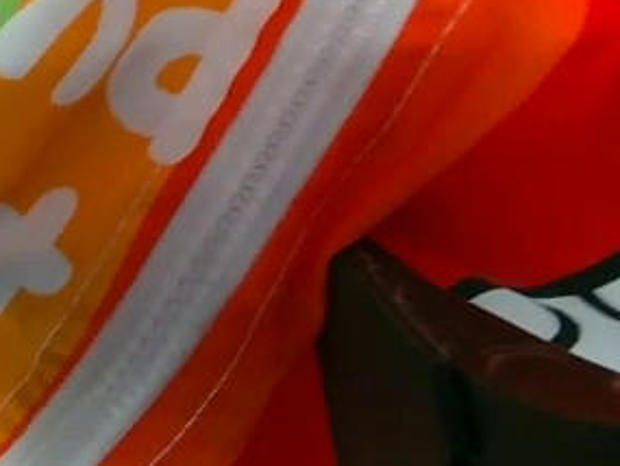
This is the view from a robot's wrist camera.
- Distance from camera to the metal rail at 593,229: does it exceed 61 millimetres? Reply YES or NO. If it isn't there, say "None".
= None
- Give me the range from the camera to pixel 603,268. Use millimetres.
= 136
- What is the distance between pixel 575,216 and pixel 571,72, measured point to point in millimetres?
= 21
